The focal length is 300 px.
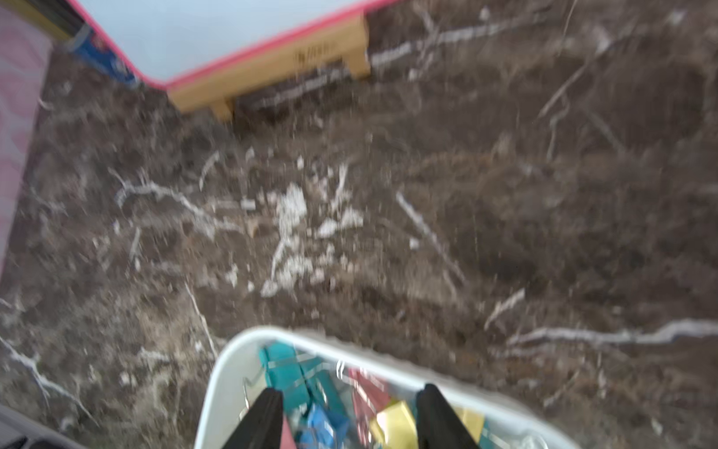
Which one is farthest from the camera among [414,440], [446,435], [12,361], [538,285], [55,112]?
[55,112]

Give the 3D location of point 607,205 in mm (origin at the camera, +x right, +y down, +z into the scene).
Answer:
(172, -12, 214)

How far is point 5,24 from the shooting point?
44.0 centimetres

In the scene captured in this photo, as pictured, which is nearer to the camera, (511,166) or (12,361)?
(511,166)

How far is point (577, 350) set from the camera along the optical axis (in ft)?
0.671

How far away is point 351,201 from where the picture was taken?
269mm

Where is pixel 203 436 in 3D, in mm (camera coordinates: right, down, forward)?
(-111, 141, 201)

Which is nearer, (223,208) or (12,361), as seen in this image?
(223,208)

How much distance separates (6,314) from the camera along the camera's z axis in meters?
0.392

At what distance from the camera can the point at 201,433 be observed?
0.662 feet

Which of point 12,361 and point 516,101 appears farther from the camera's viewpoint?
point 12,361

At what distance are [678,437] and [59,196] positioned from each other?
0.667m

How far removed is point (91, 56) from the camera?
331 mm

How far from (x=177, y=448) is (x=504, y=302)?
0.331 m

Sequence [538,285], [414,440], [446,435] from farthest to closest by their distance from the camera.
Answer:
[538,285] > [414,440] > [446,435]

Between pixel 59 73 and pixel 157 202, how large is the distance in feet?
1.035

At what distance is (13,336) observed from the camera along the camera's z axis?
0.379 m

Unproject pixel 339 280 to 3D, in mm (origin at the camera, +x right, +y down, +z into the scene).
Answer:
(-18, 46, 260)

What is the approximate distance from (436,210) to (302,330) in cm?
15.2

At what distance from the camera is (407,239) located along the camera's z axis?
0.818ft

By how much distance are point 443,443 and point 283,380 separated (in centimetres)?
18.9

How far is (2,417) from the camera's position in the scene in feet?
1.176

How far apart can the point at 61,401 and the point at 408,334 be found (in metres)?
0.429
